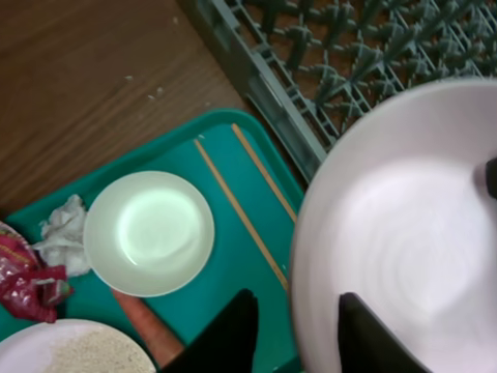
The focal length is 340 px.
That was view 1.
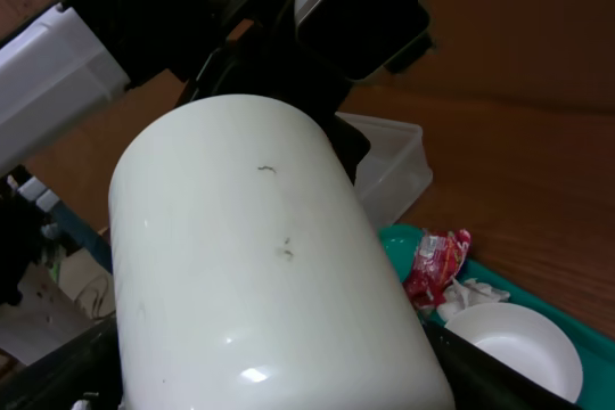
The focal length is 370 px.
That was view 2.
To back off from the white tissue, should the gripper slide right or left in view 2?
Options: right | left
left
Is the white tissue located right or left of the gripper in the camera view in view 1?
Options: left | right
left
